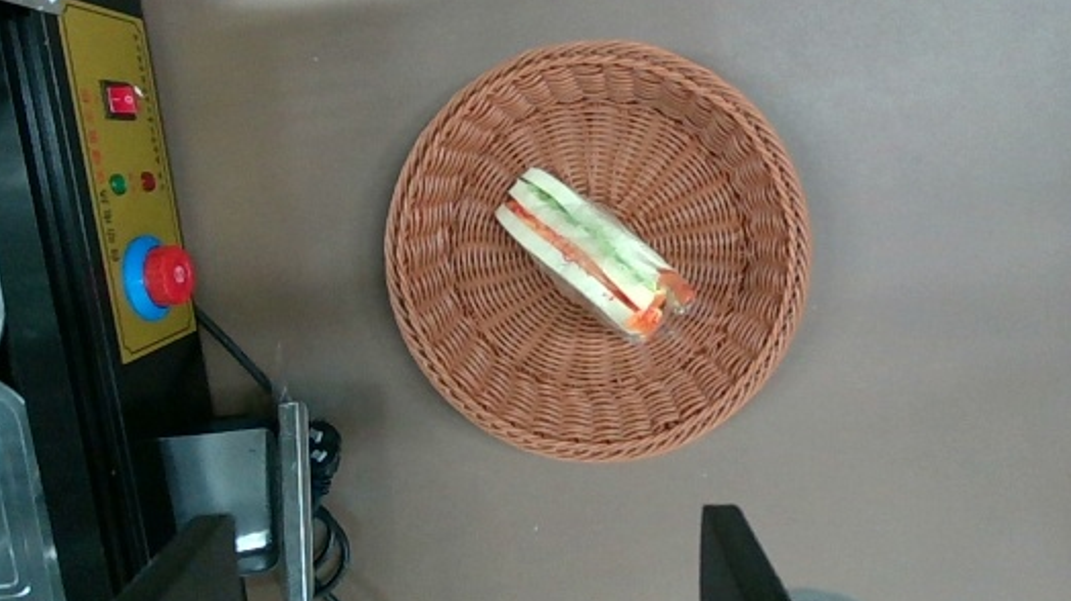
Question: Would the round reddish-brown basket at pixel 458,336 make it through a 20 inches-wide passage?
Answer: yes

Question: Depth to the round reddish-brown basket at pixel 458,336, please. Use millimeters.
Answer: about 585 millimeters

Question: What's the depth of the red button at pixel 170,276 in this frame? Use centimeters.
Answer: about 52.9 centimeters

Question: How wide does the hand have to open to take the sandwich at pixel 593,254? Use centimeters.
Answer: about 5.1 centimeters

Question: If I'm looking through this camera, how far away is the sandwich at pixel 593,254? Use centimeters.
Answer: about 50.0 centimeters

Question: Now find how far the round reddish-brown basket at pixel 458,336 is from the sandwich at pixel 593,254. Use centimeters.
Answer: about 14.4 centimeters

